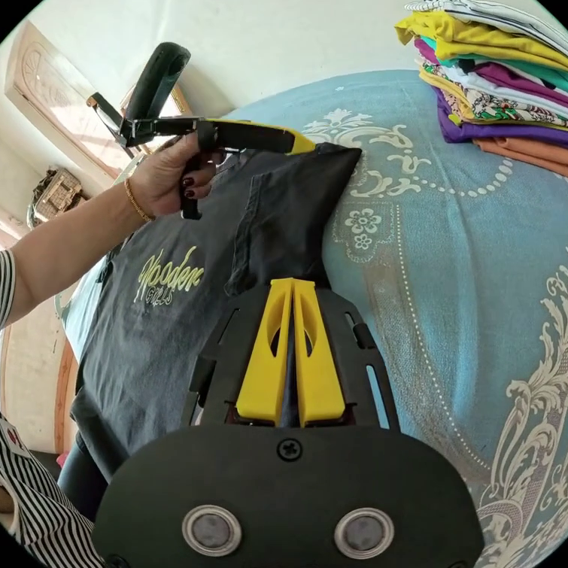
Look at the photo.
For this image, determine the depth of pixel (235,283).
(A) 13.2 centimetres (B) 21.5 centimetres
B
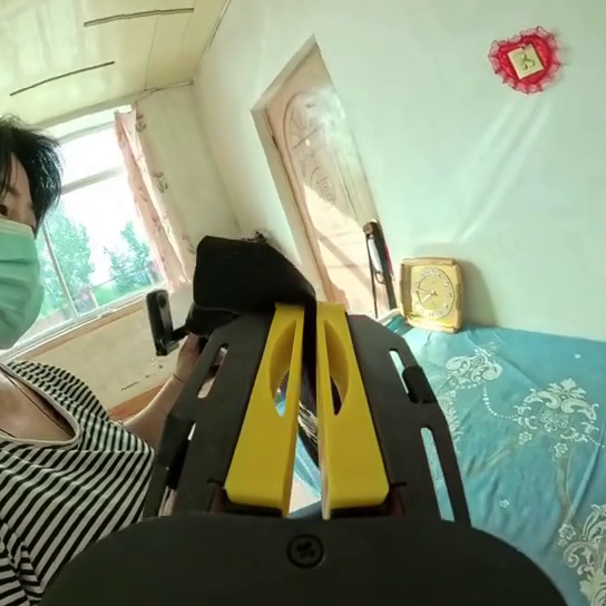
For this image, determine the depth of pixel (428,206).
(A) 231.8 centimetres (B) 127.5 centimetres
B
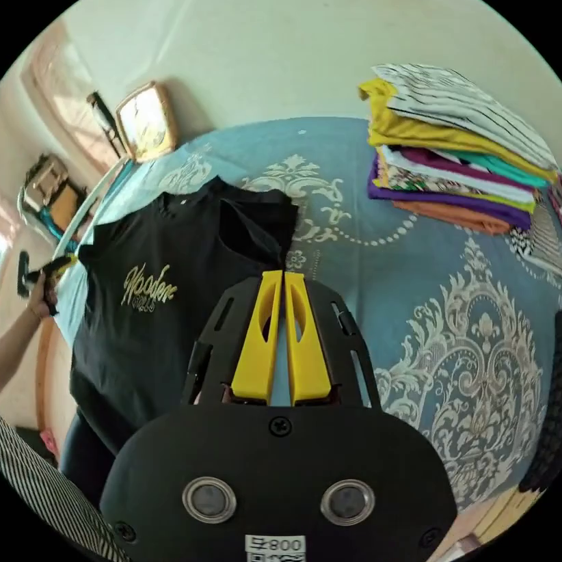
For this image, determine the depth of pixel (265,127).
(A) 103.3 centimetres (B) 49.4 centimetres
B
